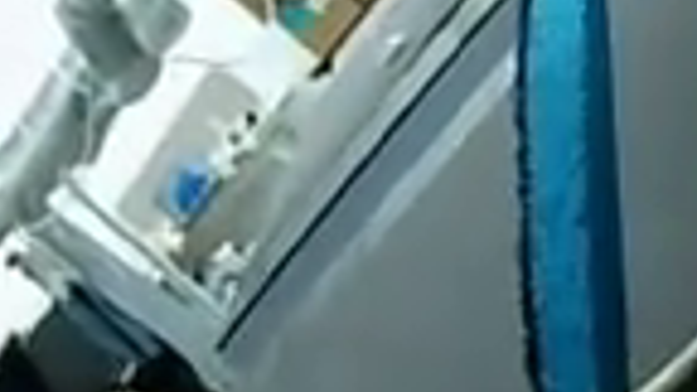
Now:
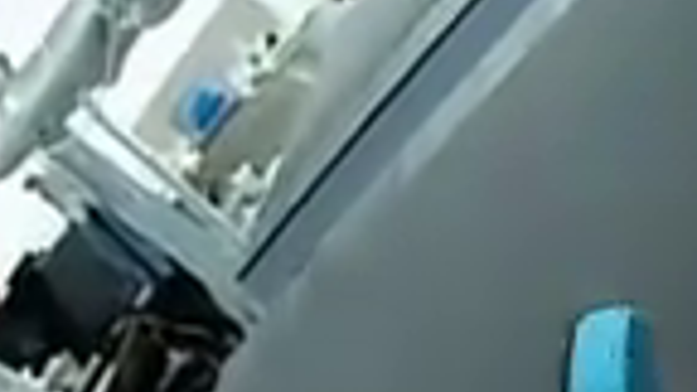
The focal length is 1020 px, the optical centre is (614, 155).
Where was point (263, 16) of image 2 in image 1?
[243, 96]
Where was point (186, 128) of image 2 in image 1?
[170, 208]
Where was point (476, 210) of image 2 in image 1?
[435, 267]
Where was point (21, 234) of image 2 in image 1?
[6, 314]
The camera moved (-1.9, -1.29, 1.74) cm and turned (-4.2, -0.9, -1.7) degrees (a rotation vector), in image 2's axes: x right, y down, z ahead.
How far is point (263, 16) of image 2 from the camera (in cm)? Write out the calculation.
Match in image 1: (243, 96)
Lens distortion: too large to triangulate
Depth by eye ≈ 448.0 cm
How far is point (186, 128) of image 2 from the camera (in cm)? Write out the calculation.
Match in image 1: (170, 208)
Lens distortion: too large to triangulate
Depth by eye ≈ 455.9 cm
